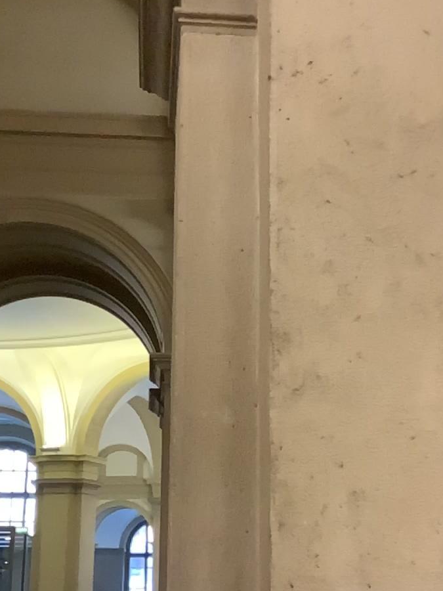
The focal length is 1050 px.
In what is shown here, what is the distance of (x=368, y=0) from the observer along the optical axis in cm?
225

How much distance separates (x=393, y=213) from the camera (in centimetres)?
212

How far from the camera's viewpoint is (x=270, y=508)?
6.59 feet

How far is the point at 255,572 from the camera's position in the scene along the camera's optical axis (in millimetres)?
2085

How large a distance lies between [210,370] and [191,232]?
0.31m

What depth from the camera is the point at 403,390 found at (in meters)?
2.02

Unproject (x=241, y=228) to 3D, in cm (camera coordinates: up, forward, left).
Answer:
(15, 230, -4)

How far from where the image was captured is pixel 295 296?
81.2 inches

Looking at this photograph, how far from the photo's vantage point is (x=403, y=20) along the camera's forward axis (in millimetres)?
2242

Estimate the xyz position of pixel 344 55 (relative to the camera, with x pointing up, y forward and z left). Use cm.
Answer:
(50, 220, -26)

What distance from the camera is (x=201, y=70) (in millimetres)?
2388

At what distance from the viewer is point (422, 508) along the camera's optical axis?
1.95 meters

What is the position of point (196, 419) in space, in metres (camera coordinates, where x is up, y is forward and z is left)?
(-0.26, 2.15, 0.05)
